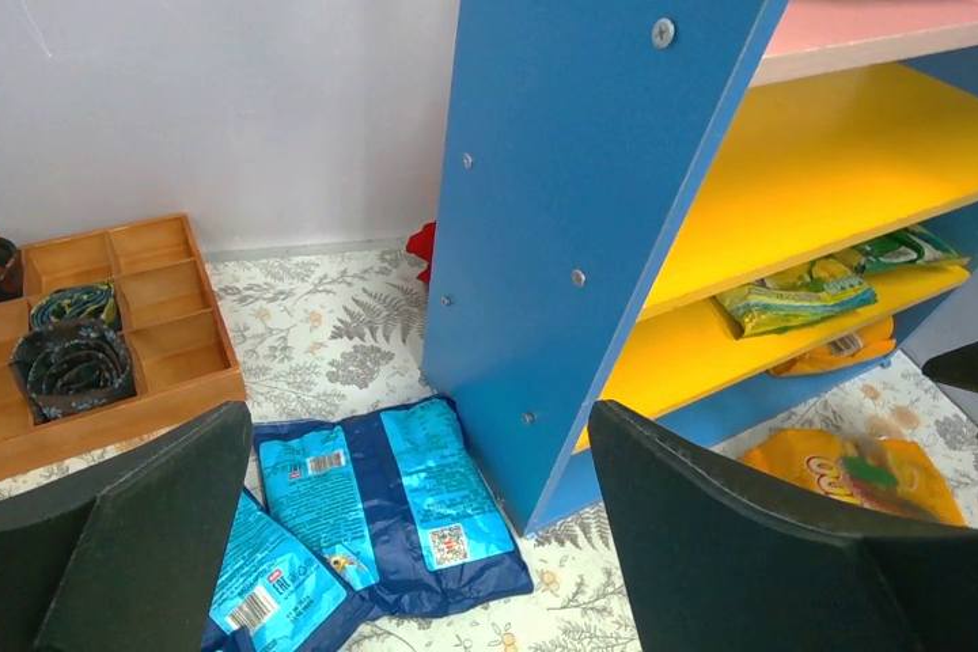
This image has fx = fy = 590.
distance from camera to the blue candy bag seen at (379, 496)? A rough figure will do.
47 cm.
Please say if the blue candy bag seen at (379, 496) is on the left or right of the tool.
Left.
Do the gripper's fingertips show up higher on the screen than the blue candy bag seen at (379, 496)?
Yes.
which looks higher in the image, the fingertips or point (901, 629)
The fingertips.
